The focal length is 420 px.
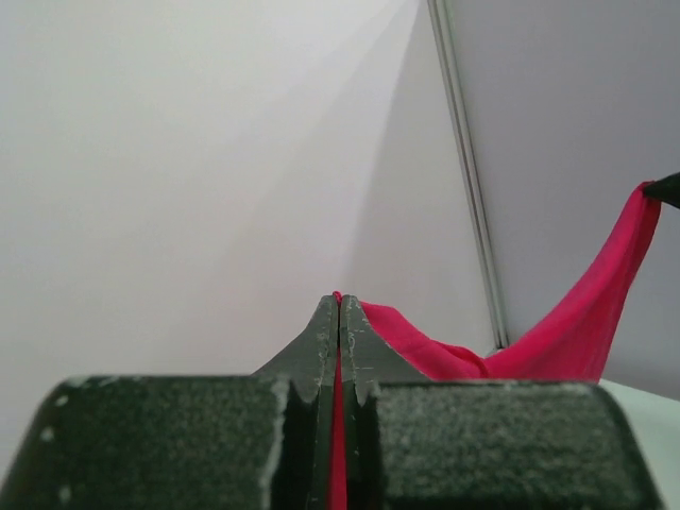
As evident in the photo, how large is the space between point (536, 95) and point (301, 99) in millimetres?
488

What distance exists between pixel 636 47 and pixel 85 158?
885mm

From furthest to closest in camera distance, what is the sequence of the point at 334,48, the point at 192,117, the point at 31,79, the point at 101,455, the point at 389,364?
1. the point at 334,48
2. the point at 192,117
3. the point at 31,79
4. the point at 389,364
5. the point at 101,455

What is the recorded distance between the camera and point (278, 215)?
733 mm

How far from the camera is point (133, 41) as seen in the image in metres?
0.581

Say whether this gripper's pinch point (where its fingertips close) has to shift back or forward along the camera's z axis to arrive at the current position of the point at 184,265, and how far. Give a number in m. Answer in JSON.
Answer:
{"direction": "forward", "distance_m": 0.494}

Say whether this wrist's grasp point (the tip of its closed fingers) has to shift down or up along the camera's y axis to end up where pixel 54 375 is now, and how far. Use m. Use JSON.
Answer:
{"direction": "down", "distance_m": 0.140}

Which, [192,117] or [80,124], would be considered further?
[192,117]

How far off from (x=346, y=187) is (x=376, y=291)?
0.227 meters

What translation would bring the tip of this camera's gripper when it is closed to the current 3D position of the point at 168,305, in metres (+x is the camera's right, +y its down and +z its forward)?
(-0.266, 0.054, 0.482)

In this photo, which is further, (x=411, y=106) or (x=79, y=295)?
(x=411, y=106)

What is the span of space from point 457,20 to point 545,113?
0.952 ft

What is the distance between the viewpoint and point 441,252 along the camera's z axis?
0.994m

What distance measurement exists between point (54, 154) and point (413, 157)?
664mm

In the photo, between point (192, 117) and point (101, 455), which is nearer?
point (101, 455)

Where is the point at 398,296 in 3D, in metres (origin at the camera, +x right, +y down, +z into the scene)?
(0.122, 0.085, 0.919)

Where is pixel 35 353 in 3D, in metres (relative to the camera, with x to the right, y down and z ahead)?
(-0.403, 0.124, 0.538)

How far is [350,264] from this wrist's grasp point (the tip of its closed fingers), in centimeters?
68.5

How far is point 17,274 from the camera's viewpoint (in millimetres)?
522

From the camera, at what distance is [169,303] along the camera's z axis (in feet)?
2.074

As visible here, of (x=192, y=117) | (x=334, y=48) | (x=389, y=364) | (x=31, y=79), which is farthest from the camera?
(x=334, y=48)

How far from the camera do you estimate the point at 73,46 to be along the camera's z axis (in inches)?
21.26

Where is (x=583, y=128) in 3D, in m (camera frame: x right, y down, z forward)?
(0.470, -0.255, 0.805)

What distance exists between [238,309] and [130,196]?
24.3cm

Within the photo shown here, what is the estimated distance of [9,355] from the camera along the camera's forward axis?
0.522m

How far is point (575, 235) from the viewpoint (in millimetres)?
899

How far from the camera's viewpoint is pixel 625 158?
770 millimetres
